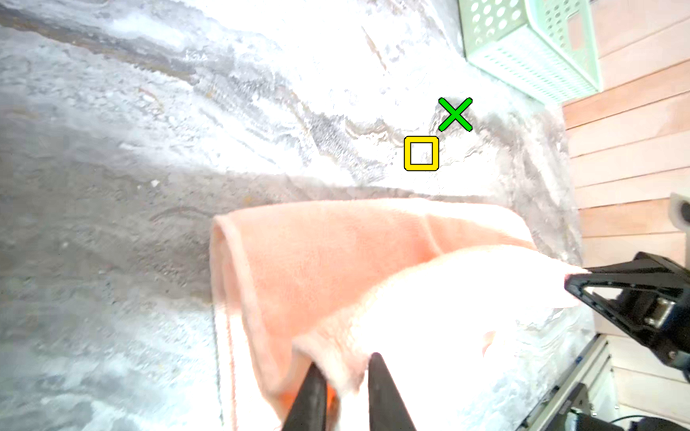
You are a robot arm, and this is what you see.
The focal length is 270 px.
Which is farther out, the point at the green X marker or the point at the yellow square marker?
The point at the green X marker
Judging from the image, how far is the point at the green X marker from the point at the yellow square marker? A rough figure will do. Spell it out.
Ninety-four millimetres
